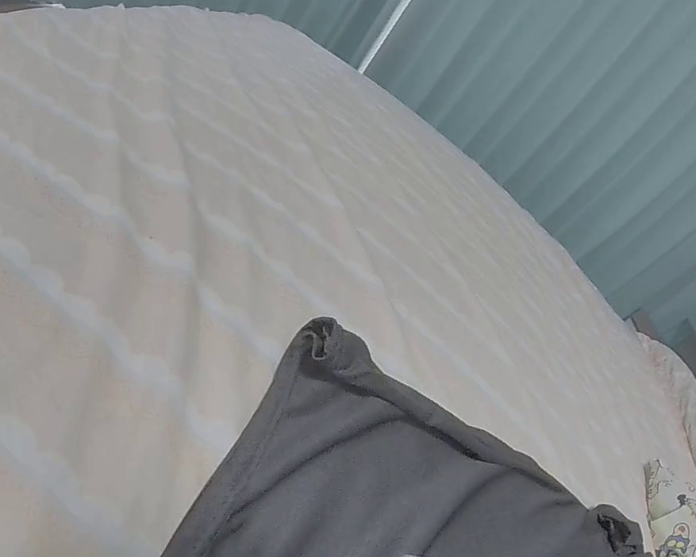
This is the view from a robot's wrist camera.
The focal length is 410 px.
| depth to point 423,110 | 1535 mm |
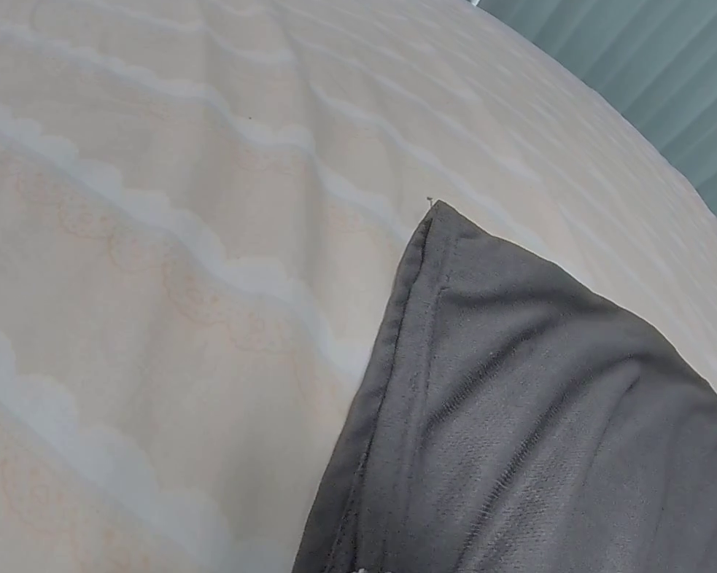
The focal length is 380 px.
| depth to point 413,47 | 394 mm |
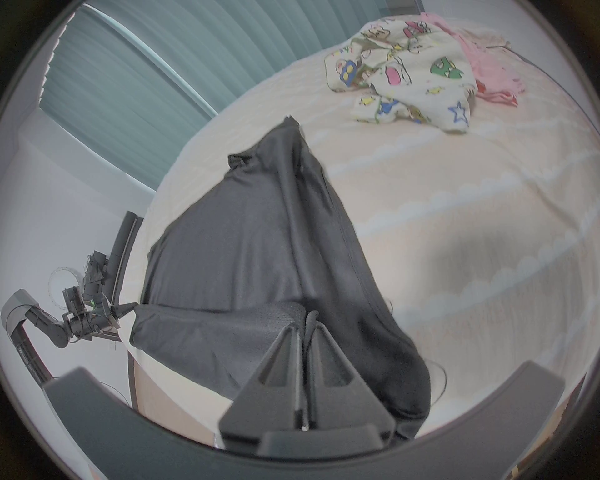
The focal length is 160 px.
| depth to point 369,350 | 90 mm |
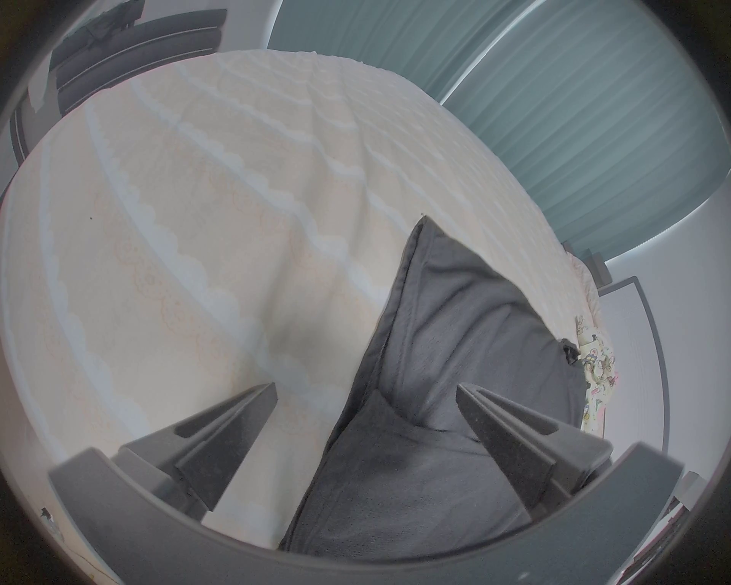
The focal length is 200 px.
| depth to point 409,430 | 105 mm |
